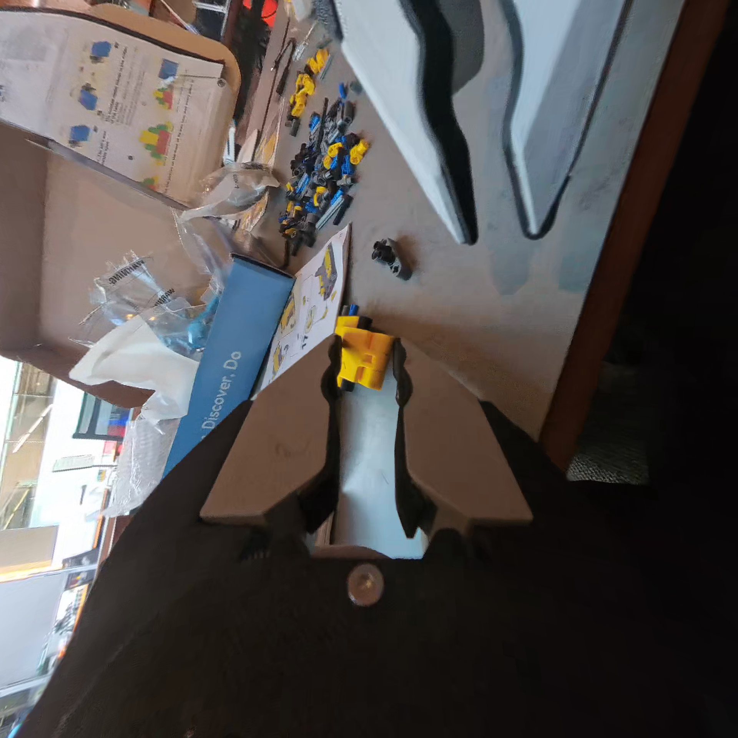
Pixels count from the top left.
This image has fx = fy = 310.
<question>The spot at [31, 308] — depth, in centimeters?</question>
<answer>47.9</answer>
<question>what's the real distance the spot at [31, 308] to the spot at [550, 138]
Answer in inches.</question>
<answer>27.5</answer>
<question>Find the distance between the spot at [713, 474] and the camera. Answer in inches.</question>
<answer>5.4</answer>
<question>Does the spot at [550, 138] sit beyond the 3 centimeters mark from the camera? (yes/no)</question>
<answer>Yes.</answer>
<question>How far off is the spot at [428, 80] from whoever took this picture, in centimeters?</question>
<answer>8.0</answer>
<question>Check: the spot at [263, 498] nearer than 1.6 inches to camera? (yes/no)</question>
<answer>No.</answer>
